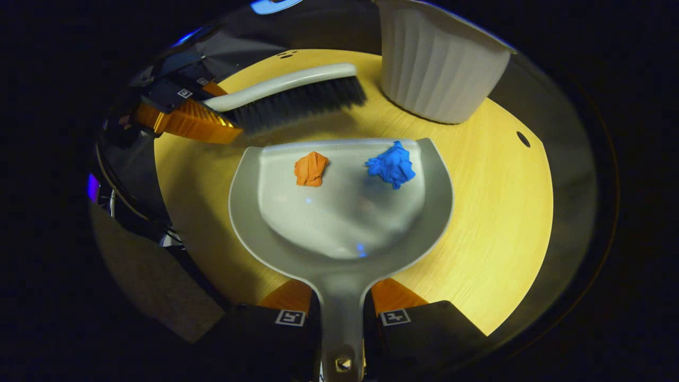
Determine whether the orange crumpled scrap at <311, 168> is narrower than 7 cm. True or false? true
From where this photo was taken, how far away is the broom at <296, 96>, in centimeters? Around 12 cm.
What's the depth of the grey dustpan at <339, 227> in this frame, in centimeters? The depth is 16 cm.
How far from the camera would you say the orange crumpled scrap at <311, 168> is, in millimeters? I'd estimate 171 mm.
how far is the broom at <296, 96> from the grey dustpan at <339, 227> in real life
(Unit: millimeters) Looks like 143 mm.
